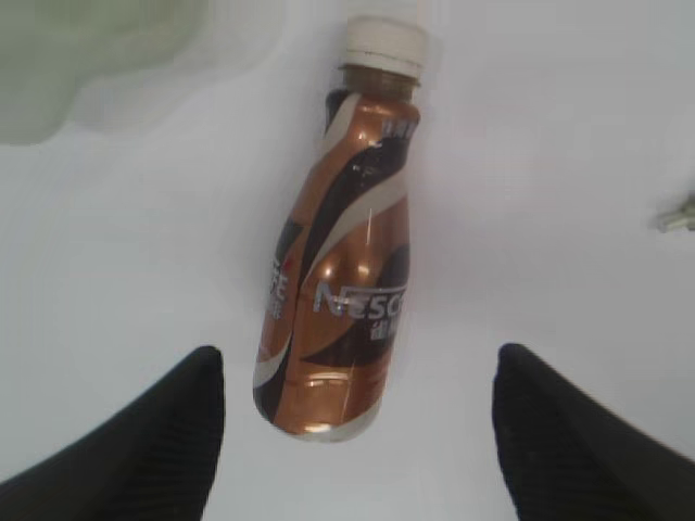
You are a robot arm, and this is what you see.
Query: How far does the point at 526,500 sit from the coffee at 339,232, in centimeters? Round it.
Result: About 12 centimeters, straight-line.
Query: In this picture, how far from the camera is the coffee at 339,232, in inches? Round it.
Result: 8 inches from the camera.
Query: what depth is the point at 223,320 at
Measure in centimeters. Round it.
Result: It's 27 centimeters away.
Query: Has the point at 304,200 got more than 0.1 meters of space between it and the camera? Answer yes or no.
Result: Yes
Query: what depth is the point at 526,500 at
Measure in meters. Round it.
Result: Depth: 0.10 meters.
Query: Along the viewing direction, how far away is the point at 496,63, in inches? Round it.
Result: Close to 9 inches.
